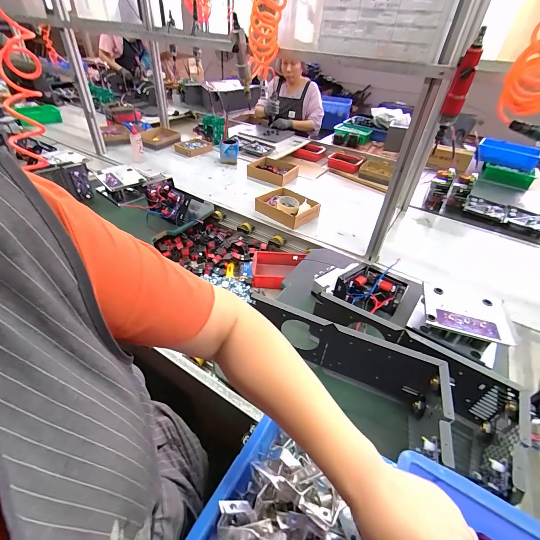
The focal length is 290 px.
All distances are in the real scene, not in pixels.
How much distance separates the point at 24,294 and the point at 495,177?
2.14 m

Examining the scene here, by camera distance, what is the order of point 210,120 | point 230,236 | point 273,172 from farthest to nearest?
point 210,120
point 273,172
point 230,236

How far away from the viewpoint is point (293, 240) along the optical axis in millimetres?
1095

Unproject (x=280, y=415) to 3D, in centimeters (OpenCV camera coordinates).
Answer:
(1.0, 14.3, 28.6)

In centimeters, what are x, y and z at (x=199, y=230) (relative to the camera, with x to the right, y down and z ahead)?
(-27.3, -15.2, 114.0)

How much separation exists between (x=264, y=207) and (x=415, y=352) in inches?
31.68

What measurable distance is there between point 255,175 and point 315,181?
1.070 ft

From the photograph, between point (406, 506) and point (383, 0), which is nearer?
point (406, 506)

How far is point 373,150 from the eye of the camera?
6.503 feet

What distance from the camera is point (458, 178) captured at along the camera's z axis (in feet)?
4.33

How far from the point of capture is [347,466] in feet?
0.81

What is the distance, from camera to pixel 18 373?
0.570 feet

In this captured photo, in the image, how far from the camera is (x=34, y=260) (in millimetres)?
180

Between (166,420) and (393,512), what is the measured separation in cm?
35.6

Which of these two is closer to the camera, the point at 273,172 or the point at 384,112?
the point at 273,172

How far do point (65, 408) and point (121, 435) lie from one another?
0.06 m

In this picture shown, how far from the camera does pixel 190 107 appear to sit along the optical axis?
245.9 cm

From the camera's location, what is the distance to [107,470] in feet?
0.70

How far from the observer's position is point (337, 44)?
713 mm

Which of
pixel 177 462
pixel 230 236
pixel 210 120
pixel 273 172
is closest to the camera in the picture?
pixel 177 462

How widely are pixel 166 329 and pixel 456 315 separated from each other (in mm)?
723

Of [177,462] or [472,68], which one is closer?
[177,462]

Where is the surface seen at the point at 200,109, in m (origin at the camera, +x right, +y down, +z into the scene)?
(-0.563, -1.306, 2.380)
